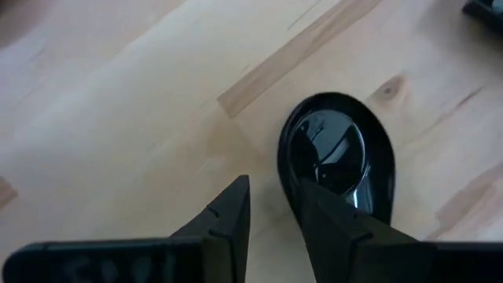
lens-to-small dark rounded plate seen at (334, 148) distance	11.5 cm
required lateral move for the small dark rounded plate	right
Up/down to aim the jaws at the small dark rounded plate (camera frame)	up
